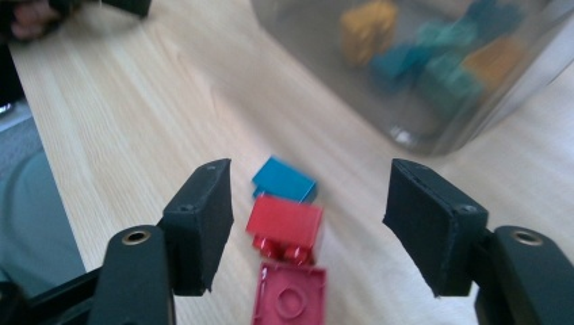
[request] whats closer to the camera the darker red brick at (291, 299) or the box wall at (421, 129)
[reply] darker red brick
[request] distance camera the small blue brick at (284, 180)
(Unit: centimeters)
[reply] 16.0
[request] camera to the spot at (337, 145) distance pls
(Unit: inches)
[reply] 7.2
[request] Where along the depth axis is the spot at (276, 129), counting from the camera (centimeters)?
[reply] 19.7
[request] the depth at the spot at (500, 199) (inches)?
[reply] 6.0
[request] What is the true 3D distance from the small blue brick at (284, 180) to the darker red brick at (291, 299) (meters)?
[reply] 0.059
